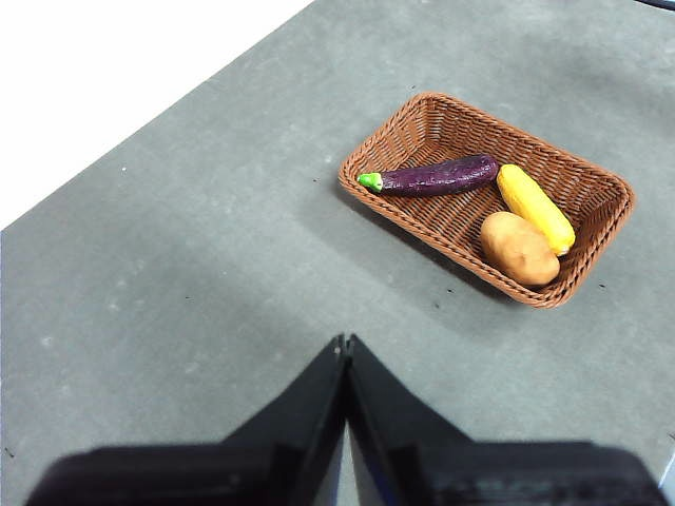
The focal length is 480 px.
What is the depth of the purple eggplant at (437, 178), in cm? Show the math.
Actual size: about 16.0 cm
Opposite edges: (370, 190), (498, 168)
Size in pixels = sqrt((498 - 370)^2 + (190 - 168)^2) = 130 px
Distance = focal length * actual size / size in pixels = 480 * 16.0 / 130 = 59.1 cm
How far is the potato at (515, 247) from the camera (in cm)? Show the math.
Actual size: about 9.2 cm
Opposite edges: (482, 225), (556, 274)
Size in pixels = sqrt((556 - 482)^2 + (274 - 225)^2) = 89 px
Distance = focal length * actual size / size in pixels = 480 * 9.2 / 89 = 49.6 cm
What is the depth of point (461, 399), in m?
0.484
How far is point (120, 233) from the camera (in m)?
0.643
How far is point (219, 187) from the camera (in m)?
0.672
